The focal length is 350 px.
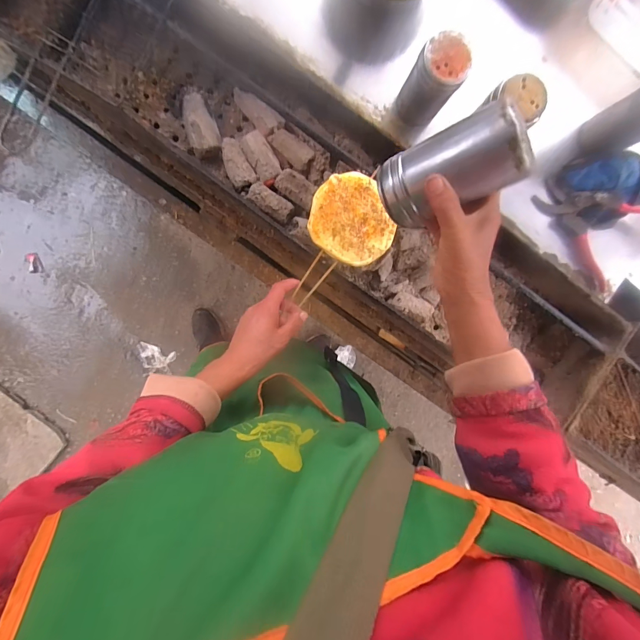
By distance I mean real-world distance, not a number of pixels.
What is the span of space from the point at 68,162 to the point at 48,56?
2.687ft

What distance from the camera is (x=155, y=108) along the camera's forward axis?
559 mm

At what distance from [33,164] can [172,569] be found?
1404 millimetres

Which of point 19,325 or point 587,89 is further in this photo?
point 19,325

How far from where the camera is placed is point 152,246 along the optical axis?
3.959 feet

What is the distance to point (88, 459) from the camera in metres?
0.299

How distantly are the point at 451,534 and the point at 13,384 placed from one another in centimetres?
147.5

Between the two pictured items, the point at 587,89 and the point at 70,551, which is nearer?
the point at 70,551

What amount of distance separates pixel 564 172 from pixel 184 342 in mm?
1157

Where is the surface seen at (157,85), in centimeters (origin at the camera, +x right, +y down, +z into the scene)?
(-25.5, -36.9, 55.6)

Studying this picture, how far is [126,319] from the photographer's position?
1231mm

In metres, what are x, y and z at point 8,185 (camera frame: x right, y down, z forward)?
(-0.998, -0.430, 1.133)

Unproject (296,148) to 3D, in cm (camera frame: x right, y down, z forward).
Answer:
(-3.6, -26.3, 54.3)

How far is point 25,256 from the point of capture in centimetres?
115.2

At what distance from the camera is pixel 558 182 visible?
532 mm

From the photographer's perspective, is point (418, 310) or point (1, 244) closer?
point (418, 310)

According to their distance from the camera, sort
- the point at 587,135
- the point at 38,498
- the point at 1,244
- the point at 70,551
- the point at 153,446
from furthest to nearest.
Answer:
the point at 1,244 → the point at 587,135 → the point at 153,446 → the point at 38,498 → the point at 70,551

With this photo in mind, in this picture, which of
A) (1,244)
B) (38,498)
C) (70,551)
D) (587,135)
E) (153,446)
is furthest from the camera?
(1,244)

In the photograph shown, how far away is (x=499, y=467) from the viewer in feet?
1.036

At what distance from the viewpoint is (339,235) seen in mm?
484

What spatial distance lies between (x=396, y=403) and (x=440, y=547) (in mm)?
1183

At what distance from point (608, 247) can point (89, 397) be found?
4.865 ft

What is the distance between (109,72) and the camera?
1.786ft
